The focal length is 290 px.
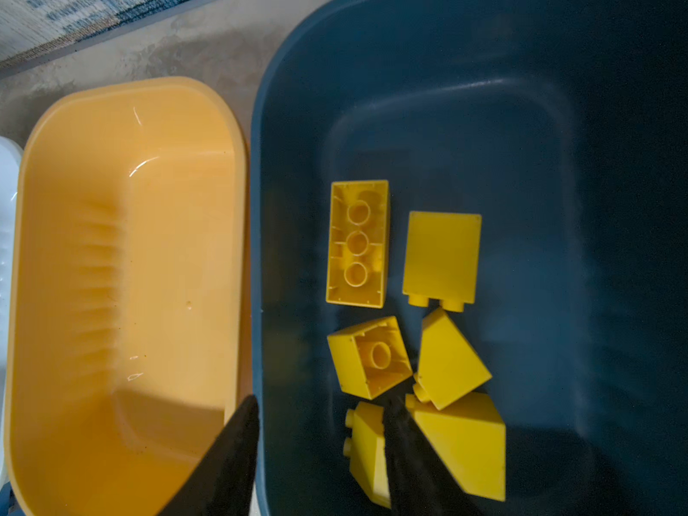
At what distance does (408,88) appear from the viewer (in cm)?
16.8

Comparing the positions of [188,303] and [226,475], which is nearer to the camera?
[226,475]

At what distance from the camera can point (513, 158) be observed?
16.3cm

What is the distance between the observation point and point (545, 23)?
13.1cm

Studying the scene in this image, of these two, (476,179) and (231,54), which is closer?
(476,179)

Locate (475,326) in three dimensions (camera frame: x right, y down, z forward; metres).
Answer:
(0.072, 0.035, 0.166)

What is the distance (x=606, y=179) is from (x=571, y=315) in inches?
2.45

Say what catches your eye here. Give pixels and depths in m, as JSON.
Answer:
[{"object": "teal tub", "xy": [583, 133], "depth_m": 0.152}]

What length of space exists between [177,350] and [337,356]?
13.1 cm

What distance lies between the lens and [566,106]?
154mm

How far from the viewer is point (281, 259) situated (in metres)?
0.143

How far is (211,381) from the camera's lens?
0.204 metres

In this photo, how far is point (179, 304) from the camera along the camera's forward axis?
8.34 inches

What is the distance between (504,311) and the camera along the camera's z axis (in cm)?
16.3

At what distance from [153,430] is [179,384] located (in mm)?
43

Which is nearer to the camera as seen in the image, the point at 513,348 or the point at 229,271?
the point at 513,348

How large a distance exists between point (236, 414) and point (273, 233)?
3.01 inches

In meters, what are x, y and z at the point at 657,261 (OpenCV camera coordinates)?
(0.118, 0.001, 0.120)
